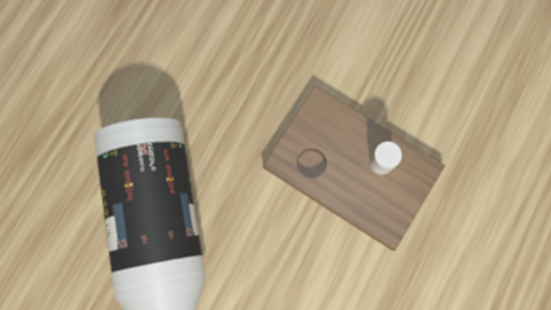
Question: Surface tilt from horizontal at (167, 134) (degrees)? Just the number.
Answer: 50

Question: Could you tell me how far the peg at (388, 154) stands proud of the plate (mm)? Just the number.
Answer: 31

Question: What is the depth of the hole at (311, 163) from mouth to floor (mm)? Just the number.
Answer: 11

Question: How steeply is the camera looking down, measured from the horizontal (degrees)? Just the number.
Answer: 81

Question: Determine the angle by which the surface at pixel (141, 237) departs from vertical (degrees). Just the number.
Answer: 87

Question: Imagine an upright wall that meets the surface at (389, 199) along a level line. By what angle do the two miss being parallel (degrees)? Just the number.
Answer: 90

